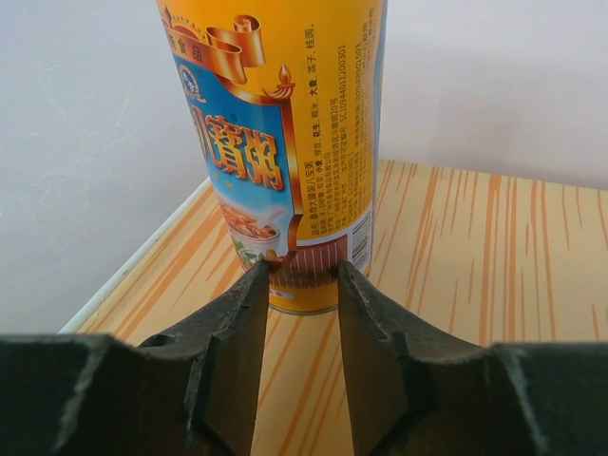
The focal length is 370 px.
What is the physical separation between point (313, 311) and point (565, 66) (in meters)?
0.272

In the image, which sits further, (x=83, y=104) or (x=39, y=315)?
(x=39, y=315)

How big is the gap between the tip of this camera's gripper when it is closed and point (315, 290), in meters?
0.010

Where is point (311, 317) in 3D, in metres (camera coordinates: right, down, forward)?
(0.002, 0.040, 0.166)

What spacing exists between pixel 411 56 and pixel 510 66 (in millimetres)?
89

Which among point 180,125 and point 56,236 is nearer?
point 56,236

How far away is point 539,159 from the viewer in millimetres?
327

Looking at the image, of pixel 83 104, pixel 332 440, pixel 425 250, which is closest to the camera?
pixel 332 440

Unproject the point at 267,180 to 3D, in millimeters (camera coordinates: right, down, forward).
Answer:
(-12, -14, 110)

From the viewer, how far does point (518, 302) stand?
157mm

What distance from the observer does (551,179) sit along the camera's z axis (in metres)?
0.330

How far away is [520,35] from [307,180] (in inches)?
10.76

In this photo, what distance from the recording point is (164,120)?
503 millimetres

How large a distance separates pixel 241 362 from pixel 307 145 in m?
0.058

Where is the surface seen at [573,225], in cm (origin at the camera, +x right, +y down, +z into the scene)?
(13.3, -0.1, 18.4)

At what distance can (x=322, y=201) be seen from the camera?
0.386ft

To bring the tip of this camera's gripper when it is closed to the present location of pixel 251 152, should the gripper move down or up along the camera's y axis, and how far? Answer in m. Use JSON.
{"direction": "up", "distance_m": 0.038}

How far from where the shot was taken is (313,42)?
3.30 inches

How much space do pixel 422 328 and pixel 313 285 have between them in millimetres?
70

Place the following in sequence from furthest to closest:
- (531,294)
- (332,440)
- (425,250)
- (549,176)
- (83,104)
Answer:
(83,104) → (549,176) → (425,250) → (531,294) → (332,440)

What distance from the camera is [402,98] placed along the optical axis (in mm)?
382

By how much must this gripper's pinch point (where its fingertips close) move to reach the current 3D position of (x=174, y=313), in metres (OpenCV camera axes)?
(-0.059, 0.023, 0.019)

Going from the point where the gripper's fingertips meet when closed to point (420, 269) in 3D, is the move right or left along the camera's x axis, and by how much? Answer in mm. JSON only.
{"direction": "right", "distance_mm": 55}

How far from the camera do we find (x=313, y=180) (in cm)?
11.1

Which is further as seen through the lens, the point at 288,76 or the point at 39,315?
the point at 39,315

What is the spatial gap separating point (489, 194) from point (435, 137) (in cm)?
19.4

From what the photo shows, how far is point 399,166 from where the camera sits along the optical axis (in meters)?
0.232
